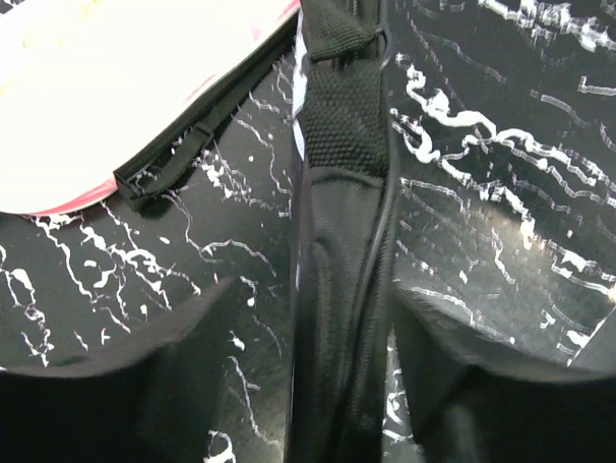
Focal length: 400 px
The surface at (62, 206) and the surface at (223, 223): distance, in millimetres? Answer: about 140mm
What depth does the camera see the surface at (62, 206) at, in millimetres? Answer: about 343mm
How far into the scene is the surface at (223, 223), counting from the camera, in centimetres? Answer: about 34cm
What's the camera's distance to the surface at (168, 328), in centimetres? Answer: about 10cm
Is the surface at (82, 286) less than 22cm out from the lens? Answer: no
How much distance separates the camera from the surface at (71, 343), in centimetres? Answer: about 32cm
